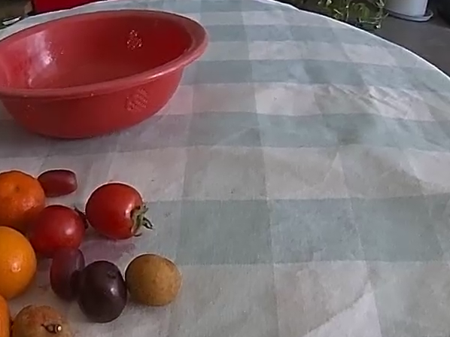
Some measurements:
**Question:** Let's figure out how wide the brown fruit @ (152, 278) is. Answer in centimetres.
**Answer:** Maybe 2.7 centimetres.

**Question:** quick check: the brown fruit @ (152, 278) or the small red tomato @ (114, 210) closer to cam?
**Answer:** Pretty sure it's the brown fruit.

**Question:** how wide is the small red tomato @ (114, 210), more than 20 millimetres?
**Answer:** Yep

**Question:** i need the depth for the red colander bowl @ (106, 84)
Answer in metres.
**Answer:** Around 0.285 metres.

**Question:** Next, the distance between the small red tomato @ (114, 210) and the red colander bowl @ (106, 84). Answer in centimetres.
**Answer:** ~8.8 centimetres

